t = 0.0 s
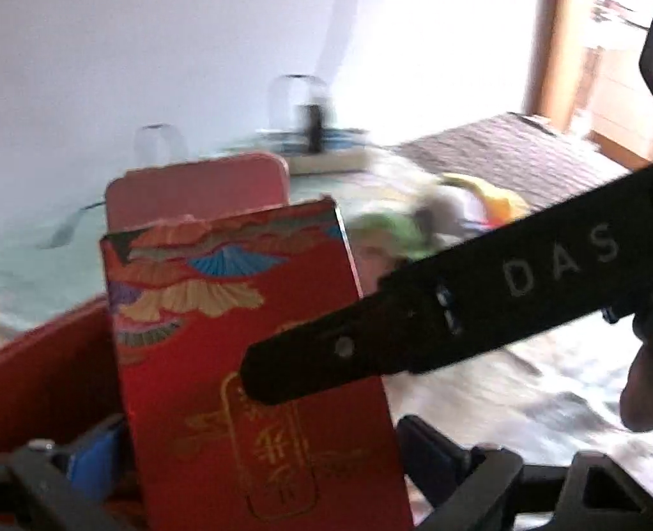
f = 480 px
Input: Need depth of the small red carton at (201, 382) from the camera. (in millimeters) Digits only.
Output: 123
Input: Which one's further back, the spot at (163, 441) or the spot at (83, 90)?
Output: spot at (83, 90)
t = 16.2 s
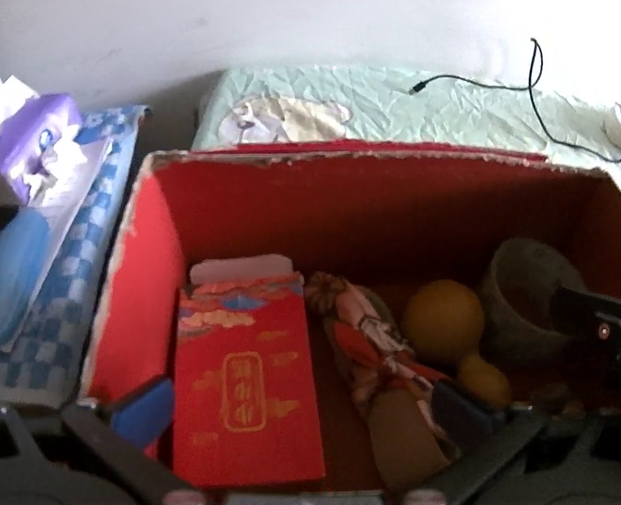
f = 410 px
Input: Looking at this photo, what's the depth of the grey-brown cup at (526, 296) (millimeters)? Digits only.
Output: 293
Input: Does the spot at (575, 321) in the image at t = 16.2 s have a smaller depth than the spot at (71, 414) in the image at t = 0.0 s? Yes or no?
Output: Yes.
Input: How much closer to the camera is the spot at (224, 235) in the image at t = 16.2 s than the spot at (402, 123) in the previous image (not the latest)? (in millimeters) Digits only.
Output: 752
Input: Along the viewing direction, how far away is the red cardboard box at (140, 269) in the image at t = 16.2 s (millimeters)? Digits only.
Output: 194
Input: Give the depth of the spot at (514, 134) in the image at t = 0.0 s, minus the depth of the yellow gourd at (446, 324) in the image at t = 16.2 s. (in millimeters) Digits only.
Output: 936
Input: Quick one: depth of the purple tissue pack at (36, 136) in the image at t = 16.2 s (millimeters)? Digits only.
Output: 390
